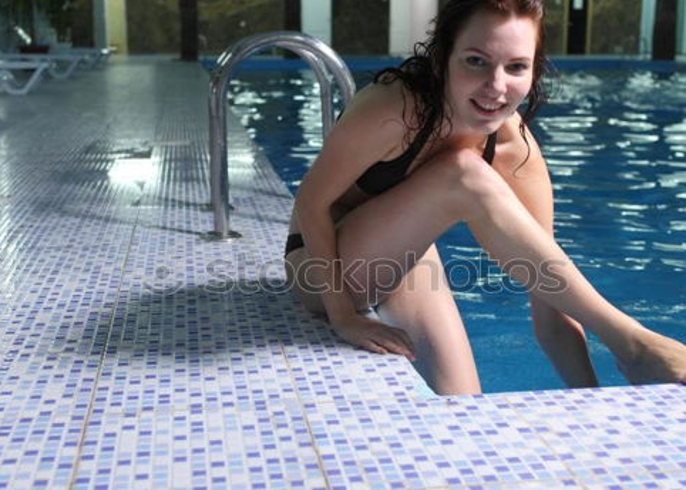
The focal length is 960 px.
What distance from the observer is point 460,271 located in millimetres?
4028

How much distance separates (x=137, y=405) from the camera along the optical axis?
1750 mm

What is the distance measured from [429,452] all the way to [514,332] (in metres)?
1.85

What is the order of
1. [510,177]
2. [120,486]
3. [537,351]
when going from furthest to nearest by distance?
[537,351] > [510,177] > [120,486]

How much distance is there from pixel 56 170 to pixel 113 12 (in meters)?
18.4

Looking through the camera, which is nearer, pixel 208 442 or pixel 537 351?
pixel 208 442

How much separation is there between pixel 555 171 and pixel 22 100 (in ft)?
18.9

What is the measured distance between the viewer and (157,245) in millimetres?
3158

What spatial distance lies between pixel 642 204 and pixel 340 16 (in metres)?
19.0

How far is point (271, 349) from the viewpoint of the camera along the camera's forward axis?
2.08 meters

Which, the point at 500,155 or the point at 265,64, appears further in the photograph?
the point at 265,64

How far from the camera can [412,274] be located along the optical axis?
7.11ft

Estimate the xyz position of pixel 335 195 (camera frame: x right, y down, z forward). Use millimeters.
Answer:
(-16, -102, 1996)

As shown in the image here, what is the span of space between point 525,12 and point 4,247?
201 cm

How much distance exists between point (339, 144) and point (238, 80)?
13779 millimetres

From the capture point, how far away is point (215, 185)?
3.25 m

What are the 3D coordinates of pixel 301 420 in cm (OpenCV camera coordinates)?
(-7, 31, 167)

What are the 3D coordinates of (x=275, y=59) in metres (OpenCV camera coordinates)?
(-1.39, -3.81, 19.83)

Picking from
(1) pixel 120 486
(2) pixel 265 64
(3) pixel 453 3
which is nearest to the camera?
(1) pixel 120 486

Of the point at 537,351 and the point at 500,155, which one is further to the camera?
the point at 537,351

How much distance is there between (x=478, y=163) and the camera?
1.89 metres

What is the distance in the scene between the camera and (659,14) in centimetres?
1920

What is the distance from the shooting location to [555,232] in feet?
14.7
